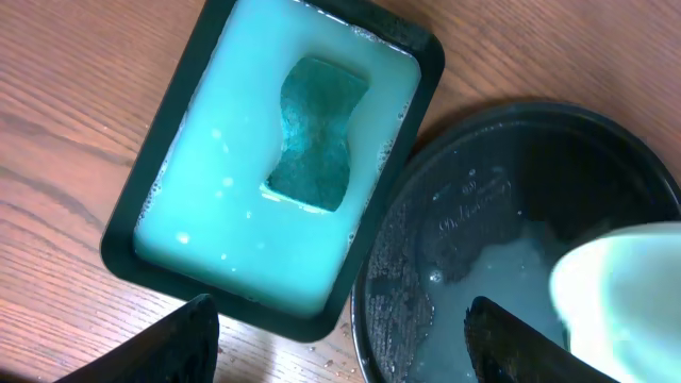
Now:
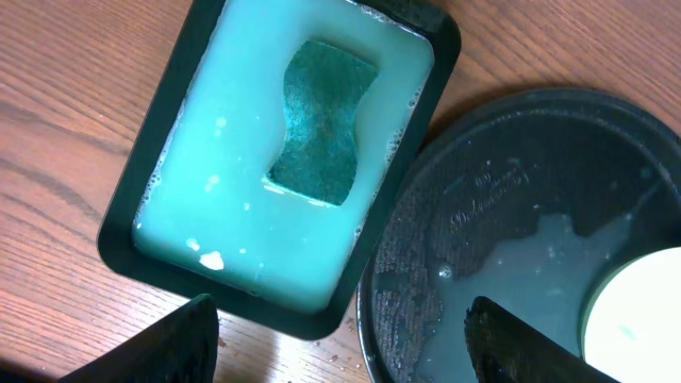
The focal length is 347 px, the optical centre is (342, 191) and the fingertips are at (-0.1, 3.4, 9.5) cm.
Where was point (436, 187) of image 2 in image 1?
[425, 195]
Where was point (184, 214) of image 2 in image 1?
[184, 221]
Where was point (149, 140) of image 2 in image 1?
[152, 151]
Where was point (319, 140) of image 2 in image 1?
[314, 150]
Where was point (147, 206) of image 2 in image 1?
[148, 214]
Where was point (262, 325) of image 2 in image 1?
[259, 328]
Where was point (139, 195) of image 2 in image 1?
[141, 203]
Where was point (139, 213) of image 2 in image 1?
[141, 220]
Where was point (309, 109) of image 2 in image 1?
[305, 120]
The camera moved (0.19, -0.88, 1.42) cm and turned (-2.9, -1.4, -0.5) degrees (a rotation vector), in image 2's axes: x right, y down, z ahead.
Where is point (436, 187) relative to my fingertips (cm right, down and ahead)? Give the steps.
Match in image 1: (425, 195)
Lens distortion: small
With the camera's turn undone = (425, 195) rotated by (2.9, 1.4, 0.5) degrees = (434, 178)
Disparity in y = 178 - 187 = -9 px, too small to triangulate
Depth by eye: about 30.4 cm
Right of the camera = (x - centre x) * depth / focal length = (436 - 342) * 30.4 / 347 = 8.2 cm
Down from the camera = (y - centre y) * depth / focal length = (187 - 191) * 30.4 / 347 = -0.4 cm
From the fingertips = (right, down, depth) - fingertips = (8.2, -0.4, 30.4) - (-0.1, 3.4, 9.5) = (8.3, -3.8, 20.9) cm
Would closing now pinch that exact spot? no
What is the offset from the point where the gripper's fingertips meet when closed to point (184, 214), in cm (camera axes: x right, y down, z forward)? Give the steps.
Match in image 1: (184, 221)
Lens distortion: small
With the camera's turn undone = (184, 221) rotated by (2.9, 1.4, 0.5) degrees = (194, 202)
Disparity in y = 202 - 214 = -12 px
Pixels from centre = 202 - 191 = 11 px
Depth = (focal length * move down - pixels from centre * move ahead) / disparity = (347 * (-0.88) - 11 * 1.42) / (-12) = (-305.36 - 15.62) / (-12) = -320.98 / (-12) = 26.7 cm
Right of the camera = (x - centre x) * depth / focal length = (184 - 342) * 26.7 / 347 = -12.2 cm
Down from the camera = (y - centre y) * depth / focal length = (214 - 191) * 26.7 / 347 = 1.8 cm
From the fingertips = (right, down, depth) - fingertips = (-12.2, 1.8, 26.7) - (-0.1, 3.4, 9.5) = (-12.1, -1.6, 17.2) cm
Would closing now pinch that exact spot? no
